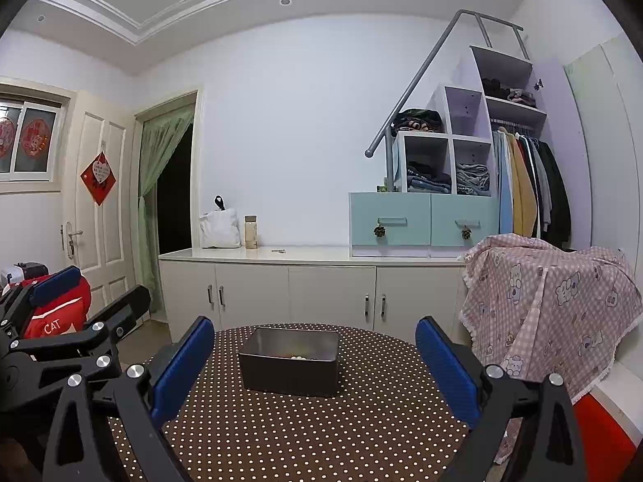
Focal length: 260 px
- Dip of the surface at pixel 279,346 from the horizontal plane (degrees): 88
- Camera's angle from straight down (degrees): 84
